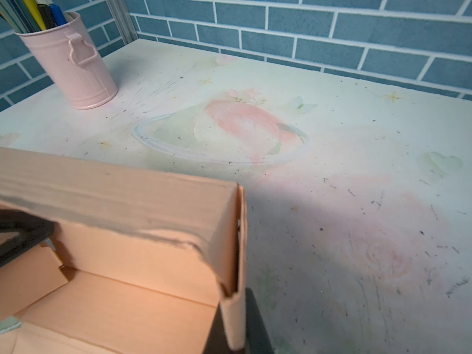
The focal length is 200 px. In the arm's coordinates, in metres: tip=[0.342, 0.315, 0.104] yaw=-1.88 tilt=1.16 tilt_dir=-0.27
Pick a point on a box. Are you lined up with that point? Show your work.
Box: at (63, 293)
Where the gripper would land if lowered vertically: (243, 325)
Gap right in the picture ≈ -0.153 m
Gap up in the picture ≈ 0.017 m
Picture right, in the arm's axes = (cos(yaw), sin(yaw)) = (cos(-1.88), sin(-1.88)) = (-0.304, -0.953)
Picture up, in the arm's axes = (-sin(yaw), cos(yaw)) = (0.953, -0.304)
Move = gap right × picture right + gap up × picture up = -0.153 × (-0.304, -0.953) + 0.017 × (0.953, -0.304) = (0.063, 0.141) m
Goal = tip + move = (0.342, 0.315) + (0.063, 0.141) = (0.405, 0.456) m
Distance to move = √(0.063² + 0.141²) = 0.154 m
Lined up (within 0.02 m)? 0.154 ≥ 0.02, so no
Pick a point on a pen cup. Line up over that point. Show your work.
Pen cup: at (61, 47)
Where the gripper would land if lowered vertically: (243, 325)
Gap right in the picture ≈ -0.273 m
Gap up in the picture ≈ 0.328 m
Picture right, in the arm's axes = (cos(yaw), sin(yaw)) = (cos(-1.88), sin(-1.88)) = (-0.304, -0.953)
Picture up, in the arm's axes = (-sin(yaw), cos(yaw)) = (0.953, -0.304)
Move = gap right × picture right + gap up × picture up = -0.273 × (-0.304, -0.953) + 0.328 × (0.953, -0.304) = (0.396, 0.160) m
Goal = tip + move = (0.342, 0.315) + (0.396, 0.160) = (0.738, 0.475) m
Distance to move = √(0.396² + 0.160²) = 0.427 m
Lined up before moving (within 0.02 m)? 0.427 ≥ 0.02, so no
